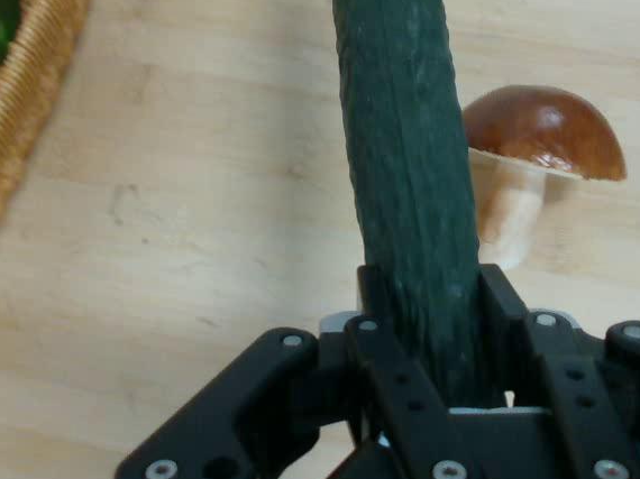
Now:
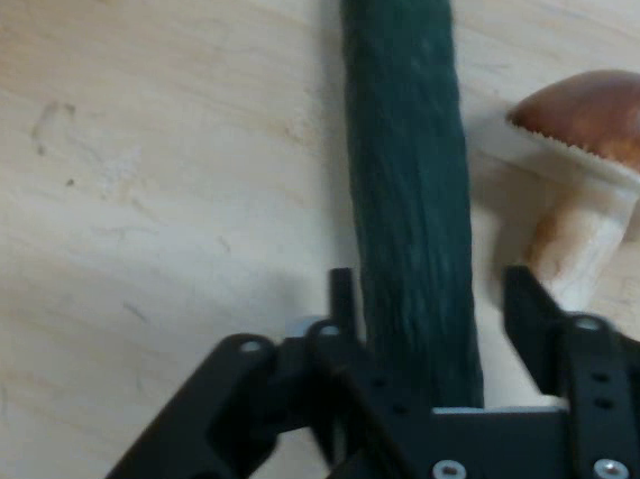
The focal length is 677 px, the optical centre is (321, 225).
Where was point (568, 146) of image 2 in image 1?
[480, 151]
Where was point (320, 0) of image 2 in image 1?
[294, 68]
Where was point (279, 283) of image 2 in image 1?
[304, 283]
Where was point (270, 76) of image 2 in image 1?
[268, 134]
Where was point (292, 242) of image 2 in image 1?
[308, 252]
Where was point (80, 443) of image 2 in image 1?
hidden
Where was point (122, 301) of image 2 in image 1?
[198, 316]
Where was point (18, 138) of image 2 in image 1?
[101, 216]
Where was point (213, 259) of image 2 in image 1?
[255, 275]
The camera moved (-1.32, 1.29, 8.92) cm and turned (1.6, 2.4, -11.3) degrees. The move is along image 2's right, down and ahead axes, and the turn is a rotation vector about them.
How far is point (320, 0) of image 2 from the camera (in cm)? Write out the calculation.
Match in image 1: (294, 68)
Lens distortion: small
With the camera's turn undone = (294, 68) rotated by (-1.6, -2.4, 11.3) degrees = (295, 82)
Parallax in y = 82 - 0 = 82 px
Pixels from centre = 82 - 225 = -143 px
Depth = (focal length * move down - pixels from centre * move ahead) / parallax = (677 * 1.29 - (-143) * 8.92) / 82 = (873.33 - (-1275.56)) / 82 = 2148.89 / 82 = 26.2 cm
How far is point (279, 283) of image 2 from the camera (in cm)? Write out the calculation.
Match in image 1: (304, 283)
Lens distortion: small
With the camera's turn undone = (304, 283) rotated by (-1.6, -2.4, 11.3) degrees = (263, 295)
Parallax in x = 263 - 279 = -16 px
Pixels from centre = 263 - 321 = -58 px
Depth = (focal length * move right - pixels from centre * move ahead) / parallax = (677 * (-1.32) - (-58) * 8.92) / (-16) = (-893.64 - (-517.36)) / (-16) = -376.28 / (-16) = 23.5 cm
